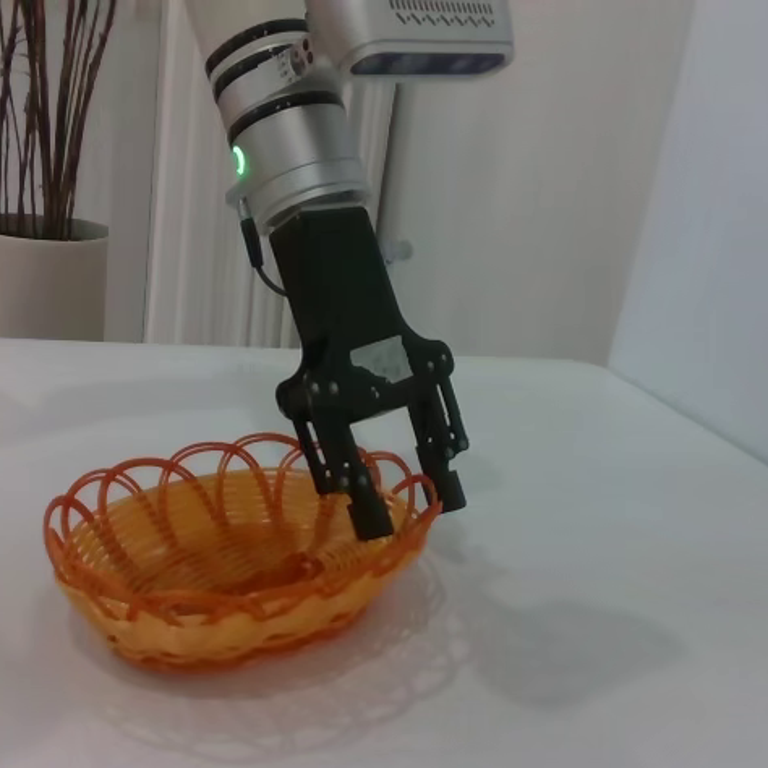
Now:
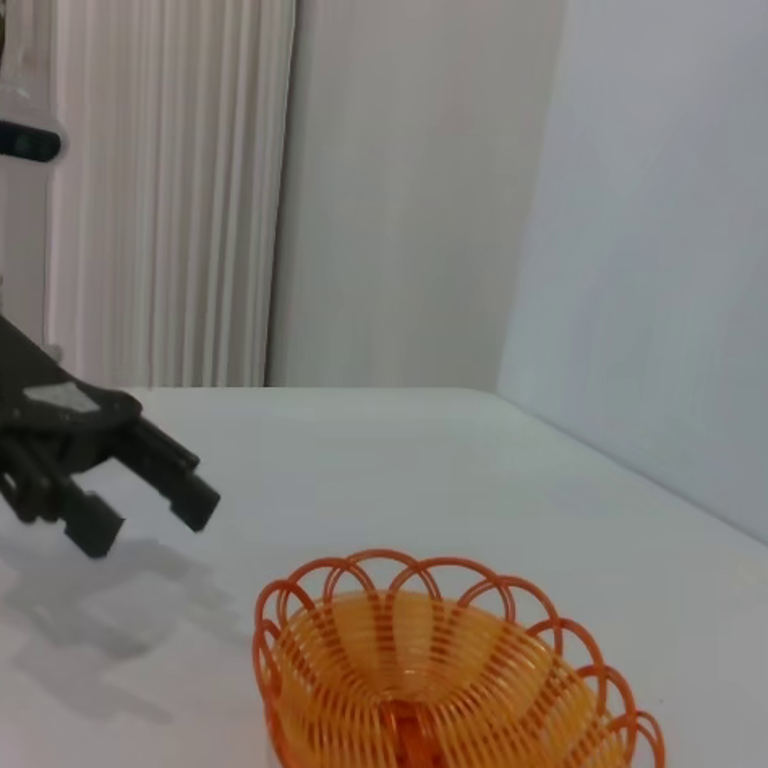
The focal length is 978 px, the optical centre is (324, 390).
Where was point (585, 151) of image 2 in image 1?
[719, 114]
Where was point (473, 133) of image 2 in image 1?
[594, 94]
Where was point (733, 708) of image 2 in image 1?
out of view
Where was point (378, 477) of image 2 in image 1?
[479, 452]
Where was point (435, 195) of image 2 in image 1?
[549, 158]
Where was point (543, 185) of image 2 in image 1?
[670, 150]
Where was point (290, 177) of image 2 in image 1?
[398, 137]
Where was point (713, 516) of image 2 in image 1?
out of view
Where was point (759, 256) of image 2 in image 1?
out of view
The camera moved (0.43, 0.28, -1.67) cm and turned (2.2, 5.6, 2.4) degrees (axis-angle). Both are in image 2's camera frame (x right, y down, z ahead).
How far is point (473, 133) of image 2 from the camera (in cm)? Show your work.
Match in image 1: (594, 94)
Lens distortion: small
Corrected for the turn = (594, 94) rotated by (-2.2, -5.6, -2.4) degrees = (480, 132)
Disparity in x = 480 - 473 = 7 px, too small to triangulate
Depth: about 121.9 cm
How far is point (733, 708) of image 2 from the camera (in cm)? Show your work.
Match in image 1: out of view, so can't triangulate
Depth: about 41.3 cm
